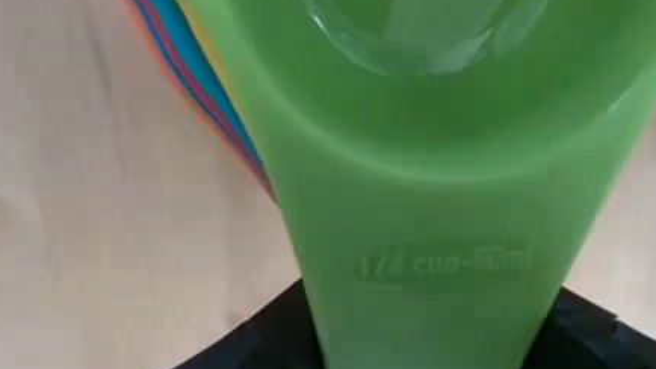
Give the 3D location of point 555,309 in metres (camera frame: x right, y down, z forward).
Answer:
(0.036, 0.020, 0.075)

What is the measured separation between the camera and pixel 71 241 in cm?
14.4

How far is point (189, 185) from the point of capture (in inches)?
5.47

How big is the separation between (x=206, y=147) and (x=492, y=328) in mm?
91

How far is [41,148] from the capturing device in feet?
0.434

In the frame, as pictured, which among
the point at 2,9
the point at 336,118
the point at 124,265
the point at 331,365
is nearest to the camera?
the point at 336,118

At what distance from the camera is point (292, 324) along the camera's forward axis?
7.3cm

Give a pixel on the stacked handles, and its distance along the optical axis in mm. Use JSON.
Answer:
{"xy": [422, 295], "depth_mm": 64}

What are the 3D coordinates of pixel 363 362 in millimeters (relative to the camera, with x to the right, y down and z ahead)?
(6, 28, 75)

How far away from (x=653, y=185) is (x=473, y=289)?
12.2 centimetres

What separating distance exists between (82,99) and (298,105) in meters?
0.095

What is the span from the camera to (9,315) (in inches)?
5.99

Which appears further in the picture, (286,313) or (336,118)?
(286,313)

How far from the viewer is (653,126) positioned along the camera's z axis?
0.140 metres

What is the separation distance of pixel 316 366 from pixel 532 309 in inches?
1.35

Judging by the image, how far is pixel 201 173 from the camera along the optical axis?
13.8 centimetres

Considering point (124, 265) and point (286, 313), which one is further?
point (124, 265)

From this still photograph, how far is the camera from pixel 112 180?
5.39 inches
